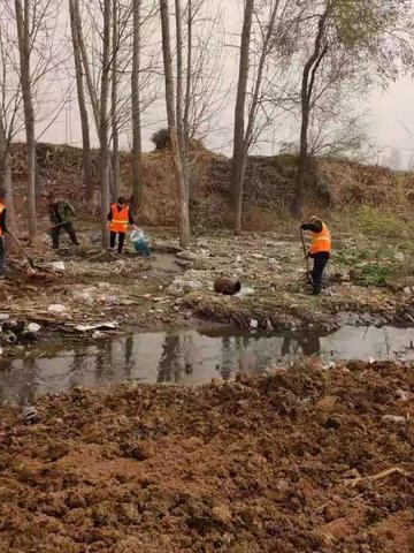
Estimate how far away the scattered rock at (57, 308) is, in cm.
775.4
